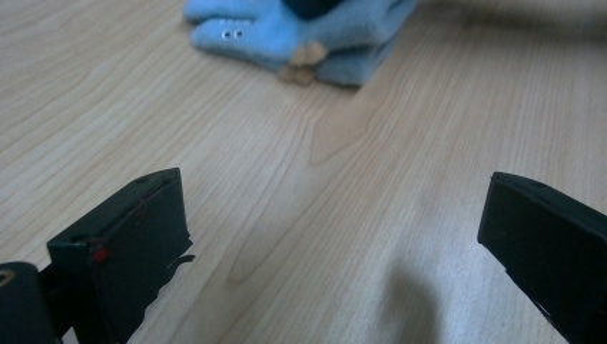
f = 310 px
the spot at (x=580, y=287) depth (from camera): 0.06 m
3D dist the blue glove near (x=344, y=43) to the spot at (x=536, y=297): 0.12 m
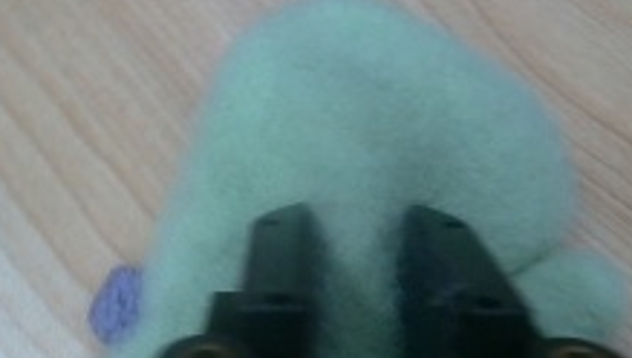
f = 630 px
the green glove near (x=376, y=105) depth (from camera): 0.10 m
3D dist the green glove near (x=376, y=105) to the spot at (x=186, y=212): 0.03 m
